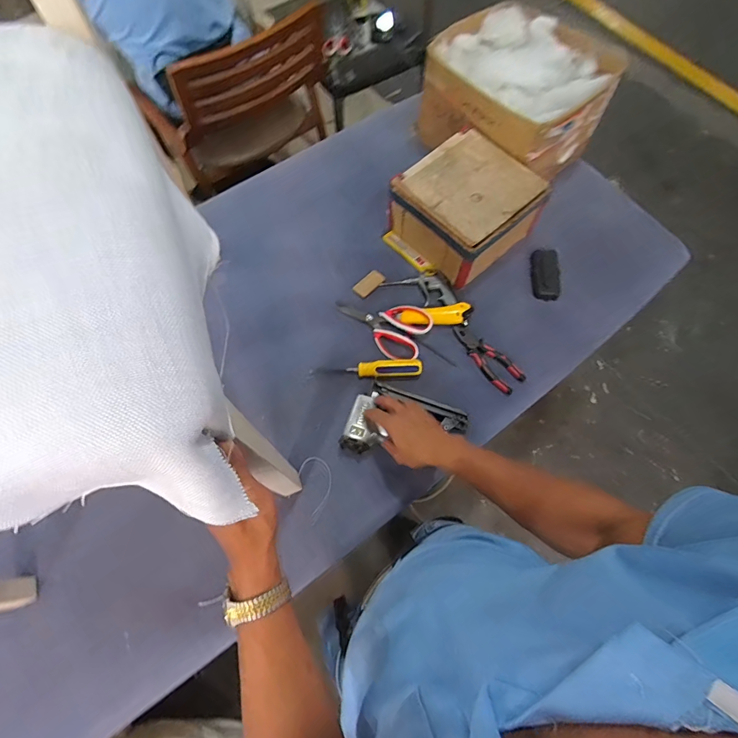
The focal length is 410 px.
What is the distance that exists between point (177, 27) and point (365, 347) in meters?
1.223

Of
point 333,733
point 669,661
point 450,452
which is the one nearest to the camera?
point 669,661

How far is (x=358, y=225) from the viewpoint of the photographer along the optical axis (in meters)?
0.863

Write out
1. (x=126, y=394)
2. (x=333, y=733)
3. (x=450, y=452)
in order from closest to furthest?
(x=126, y=394) → (x=333, y=733) → (x=450, y=452)

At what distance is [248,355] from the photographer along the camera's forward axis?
75.3 cm

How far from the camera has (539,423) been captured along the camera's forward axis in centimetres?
142.9

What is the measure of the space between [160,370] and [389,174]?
2.667 ft

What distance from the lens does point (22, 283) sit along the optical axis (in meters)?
0.262

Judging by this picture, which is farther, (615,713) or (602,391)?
(602,391)

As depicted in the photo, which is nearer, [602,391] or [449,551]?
[449,551]

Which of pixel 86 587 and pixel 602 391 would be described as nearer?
pixel 86 587

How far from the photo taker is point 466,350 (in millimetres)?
773

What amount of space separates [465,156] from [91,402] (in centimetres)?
80.4

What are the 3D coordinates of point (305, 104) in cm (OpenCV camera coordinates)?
(-23.7, -98.0, 152.0)

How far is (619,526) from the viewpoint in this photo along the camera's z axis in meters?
0.427

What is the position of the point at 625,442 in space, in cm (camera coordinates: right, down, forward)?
(90.0, 25.7, 143.5)

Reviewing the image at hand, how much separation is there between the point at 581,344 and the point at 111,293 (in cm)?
84.1

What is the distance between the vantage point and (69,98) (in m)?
0.340

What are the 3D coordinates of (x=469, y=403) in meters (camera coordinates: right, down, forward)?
(0.178, 0.060, 0.726)

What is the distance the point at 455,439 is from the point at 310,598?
3.231 feet

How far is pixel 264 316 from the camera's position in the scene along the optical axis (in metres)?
0.787

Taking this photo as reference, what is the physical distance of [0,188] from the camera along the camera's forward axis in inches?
11.27

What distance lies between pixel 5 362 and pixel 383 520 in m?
0.559
